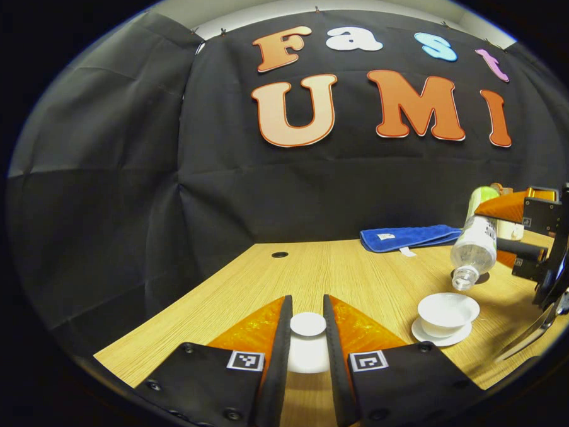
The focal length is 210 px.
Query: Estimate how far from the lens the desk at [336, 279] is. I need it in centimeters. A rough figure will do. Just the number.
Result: 45
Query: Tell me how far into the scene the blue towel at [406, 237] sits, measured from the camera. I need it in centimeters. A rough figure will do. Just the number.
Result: 60
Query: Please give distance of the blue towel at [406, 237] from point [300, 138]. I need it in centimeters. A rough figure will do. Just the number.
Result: 55
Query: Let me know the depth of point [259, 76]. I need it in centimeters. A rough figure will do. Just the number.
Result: 66
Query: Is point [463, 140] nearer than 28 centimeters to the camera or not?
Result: No.
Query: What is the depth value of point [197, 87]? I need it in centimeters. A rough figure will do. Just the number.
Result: 65
